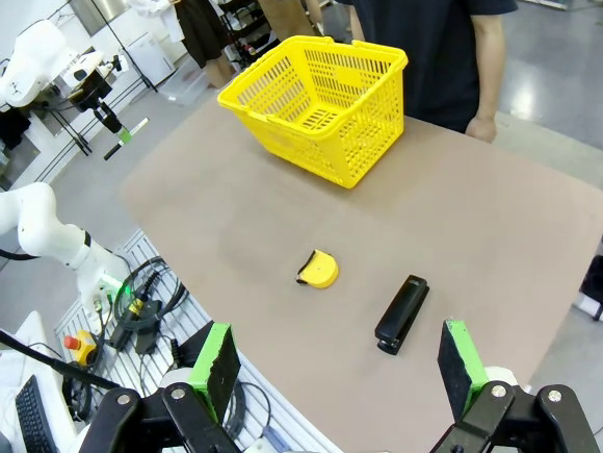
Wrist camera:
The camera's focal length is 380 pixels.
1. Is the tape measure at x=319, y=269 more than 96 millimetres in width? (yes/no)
no
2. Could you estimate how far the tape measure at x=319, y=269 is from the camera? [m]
I'd say 0.623 metres.
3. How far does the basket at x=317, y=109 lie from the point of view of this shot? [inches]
Roughly 36.7 inches.
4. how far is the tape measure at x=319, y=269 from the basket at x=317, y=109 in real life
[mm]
It's about 470 millimetres.
